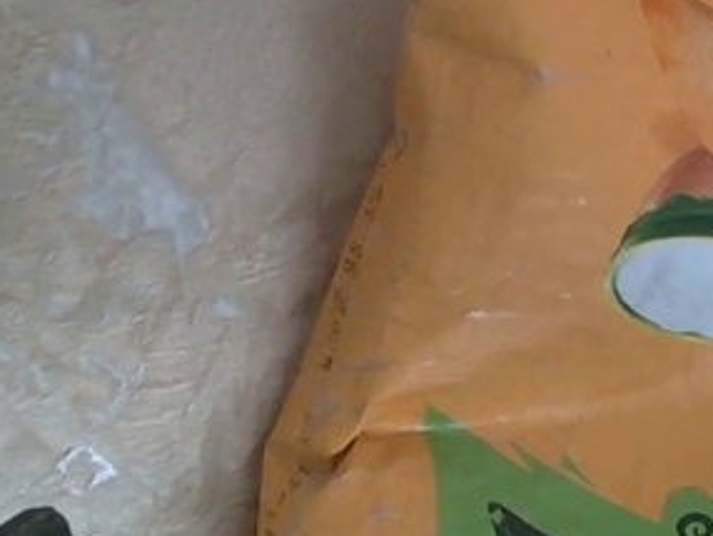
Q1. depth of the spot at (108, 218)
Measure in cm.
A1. approximately 14.2 cm

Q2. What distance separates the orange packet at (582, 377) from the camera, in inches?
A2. approximately 5.7 in

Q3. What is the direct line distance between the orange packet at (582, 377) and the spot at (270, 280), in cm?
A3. approximately 5.1 cm

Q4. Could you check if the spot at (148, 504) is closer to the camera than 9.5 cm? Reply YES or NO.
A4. NO

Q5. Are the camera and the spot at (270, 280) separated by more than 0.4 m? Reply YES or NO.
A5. NO

